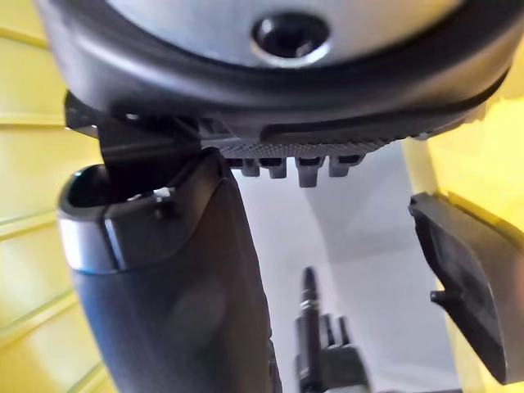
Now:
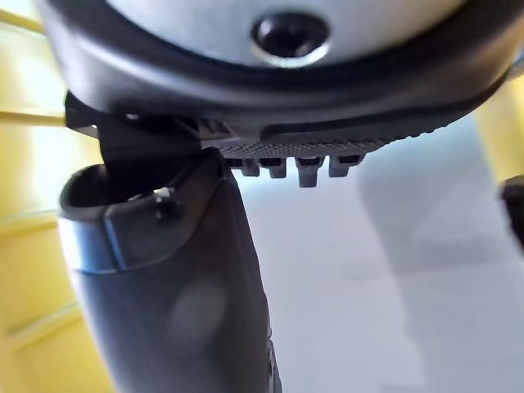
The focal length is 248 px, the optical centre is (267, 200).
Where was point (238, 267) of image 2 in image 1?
on the gripper
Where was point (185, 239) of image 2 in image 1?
on the gripper
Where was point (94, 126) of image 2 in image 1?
on the gripper
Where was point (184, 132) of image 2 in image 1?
on the gripper
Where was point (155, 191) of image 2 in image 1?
on the gripper
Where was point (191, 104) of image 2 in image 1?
on the gripper
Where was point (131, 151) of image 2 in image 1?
on the gripper
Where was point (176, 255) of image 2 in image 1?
on the gripper
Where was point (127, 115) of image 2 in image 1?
on the gripper
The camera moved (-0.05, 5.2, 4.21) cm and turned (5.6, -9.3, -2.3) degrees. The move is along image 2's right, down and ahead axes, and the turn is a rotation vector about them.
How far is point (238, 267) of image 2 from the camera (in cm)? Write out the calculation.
Same point in image 1: it moves with the camera, so can't triangulate
Estimated depth: about 7.0 cm
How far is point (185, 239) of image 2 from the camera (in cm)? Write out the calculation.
Same point in image 1: it moves with the camera, so can't triangulate
Estimated depth: about 5.5 cm
